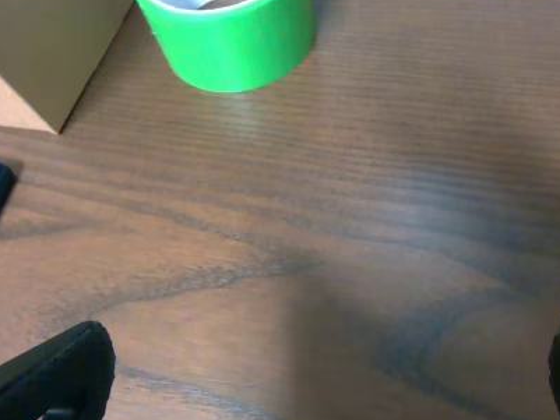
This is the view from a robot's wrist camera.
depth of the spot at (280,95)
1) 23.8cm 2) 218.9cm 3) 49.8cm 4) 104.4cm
1
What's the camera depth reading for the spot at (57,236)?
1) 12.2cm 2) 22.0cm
2
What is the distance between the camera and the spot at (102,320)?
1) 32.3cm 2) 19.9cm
2
